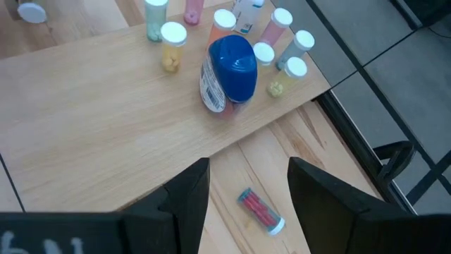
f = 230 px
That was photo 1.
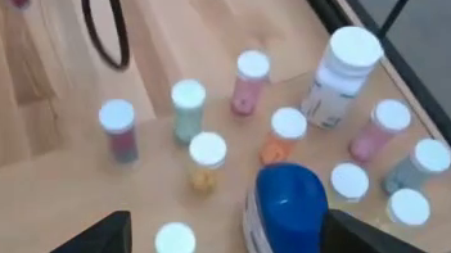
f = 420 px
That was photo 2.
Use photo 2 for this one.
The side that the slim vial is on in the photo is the left.
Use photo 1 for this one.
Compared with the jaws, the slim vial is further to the right in the image.
